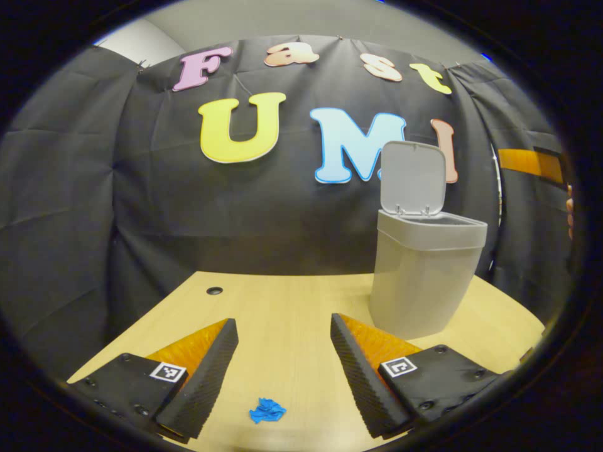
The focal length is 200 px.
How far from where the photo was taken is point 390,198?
1.636 feet

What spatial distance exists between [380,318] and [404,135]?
2.508 ft

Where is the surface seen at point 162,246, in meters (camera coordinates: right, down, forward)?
(-0.613, 0.100, 0.737)

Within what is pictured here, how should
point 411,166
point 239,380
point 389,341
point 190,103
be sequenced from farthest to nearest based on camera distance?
point 190,103 → point 411,166 → point 239,380 → point 389,341

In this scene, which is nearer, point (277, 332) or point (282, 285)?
point (277, 332)

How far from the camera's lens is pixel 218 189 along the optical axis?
0.69m

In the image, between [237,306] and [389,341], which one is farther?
[237,306]

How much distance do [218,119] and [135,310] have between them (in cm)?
122.6

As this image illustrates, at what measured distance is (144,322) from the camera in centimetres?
34.9

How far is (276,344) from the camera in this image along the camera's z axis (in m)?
0.37

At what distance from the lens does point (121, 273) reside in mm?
728

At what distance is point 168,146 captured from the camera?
646 mm

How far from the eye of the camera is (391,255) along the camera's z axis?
39.6 centimetres

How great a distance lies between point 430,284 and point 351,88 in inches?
33.61

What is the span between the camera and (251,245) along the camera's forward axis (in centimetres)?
74.8

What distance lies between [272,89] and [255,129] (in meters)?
0.23

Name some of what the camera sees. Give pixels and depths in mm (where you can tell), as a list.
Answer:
- wooden table (286, 302): 562 mm
- small blue crumpled paper (266, 410)
- grey desktop bin (424, 282): 311 mm

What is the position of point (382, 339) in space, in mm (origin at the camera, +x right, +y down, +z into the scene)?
(51, 75, 95)
